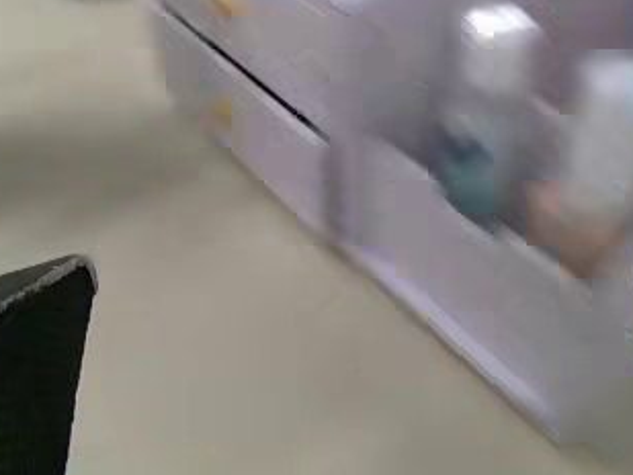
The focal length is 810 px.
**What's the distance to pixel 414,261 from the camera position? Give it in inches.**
I'd estimate 11.7 inches.

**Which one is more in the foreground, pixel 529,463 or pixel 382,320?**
Pixel 529,463 is in front.

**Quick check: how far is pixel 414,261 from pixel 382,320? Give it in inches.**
Best guess: 1.1 inches.

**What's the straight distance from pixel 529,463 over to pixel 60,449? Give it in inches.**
They're about 8.1 inches apart.

